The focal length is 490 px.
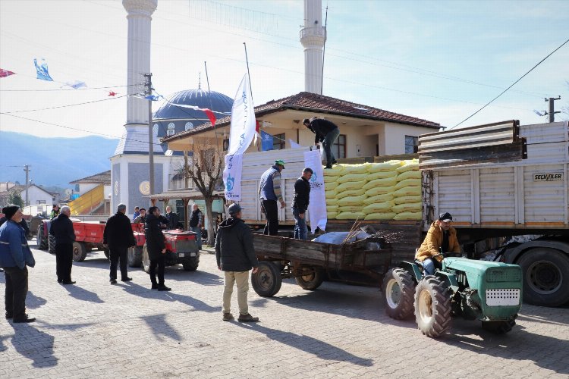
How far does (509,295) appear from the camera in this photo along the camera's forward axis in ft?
19.9

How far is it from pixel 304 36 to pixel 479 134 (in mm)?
30388

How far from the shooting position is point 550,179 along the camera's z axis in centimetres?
868

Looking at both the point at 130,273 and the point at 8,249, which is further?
the point at 130,273

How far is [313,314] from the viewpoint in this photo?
8.02 metres

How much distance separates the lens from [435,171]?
1009cm

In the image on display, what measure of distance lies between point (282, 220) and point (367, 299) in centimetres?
367

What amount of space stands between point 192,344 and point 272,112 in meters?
14.3

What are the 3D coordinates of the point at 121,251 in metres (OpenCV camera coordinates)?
(-3.89, 1.48, 11.63)

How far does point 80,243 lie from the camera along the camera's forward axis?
16453mm

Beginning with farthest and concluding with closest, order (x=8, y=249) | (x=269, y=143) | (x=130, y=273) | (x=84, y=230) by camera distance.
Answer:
1. (x=269, y=143)
2. (x=84, y=230)
3. (x=130, y=273)
4. (x=8, y=249)

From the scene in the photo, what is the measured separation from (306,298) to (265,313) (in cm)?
159

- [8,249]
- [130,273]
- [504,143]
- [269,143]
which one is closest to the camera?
[8,249]

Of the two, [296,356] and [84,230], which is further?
[84,230]

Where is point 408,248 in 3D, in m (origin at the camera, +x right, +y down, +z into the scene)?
(2.58, 1.23, 10.15)

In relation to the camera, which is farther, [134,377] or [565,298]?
[565,298]

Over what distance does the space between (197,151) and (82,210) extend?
3860 cm

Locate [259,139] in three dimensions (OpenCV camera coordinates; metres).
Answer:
(-1.16, -2.34, 22.89)

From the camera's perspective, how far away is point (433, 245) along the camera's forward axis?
7.23 metres

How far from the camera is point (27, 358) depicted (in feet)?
18.8

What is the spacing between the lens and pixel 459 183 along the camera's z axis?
32.0 feet

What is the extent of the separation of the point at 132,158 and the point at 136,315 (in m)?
37.1

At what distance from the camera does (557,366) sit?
5.36m
